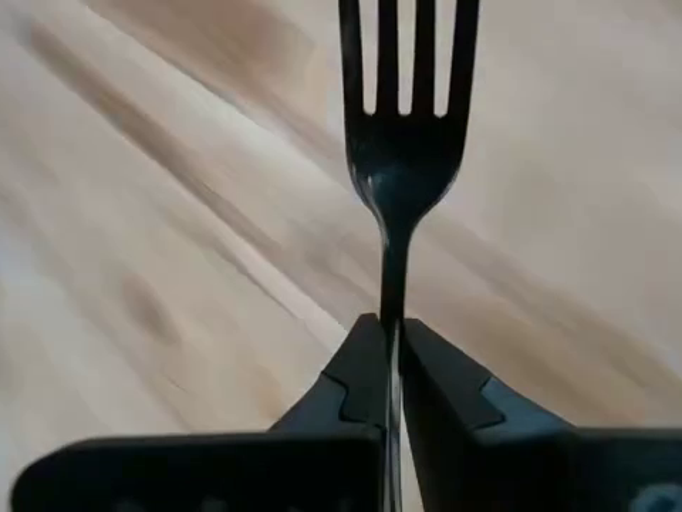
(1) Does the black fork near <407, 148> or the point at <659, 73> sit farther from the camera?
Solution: The point at <659, 73>.
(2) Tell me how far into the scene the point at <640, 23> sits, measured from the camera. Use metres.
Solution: Approximately 0.120 metres.
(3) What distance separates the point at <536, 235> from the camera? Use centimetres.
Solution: Approximately 13.4 centimetres.
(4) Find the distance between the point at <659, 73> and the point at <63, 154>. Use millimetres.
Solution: Approximately 287 millimetres.
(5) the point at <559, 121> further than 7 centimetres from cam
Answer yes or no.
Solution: Yes.
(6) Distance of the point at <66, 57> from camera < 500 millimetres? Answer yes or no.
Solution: Yes.
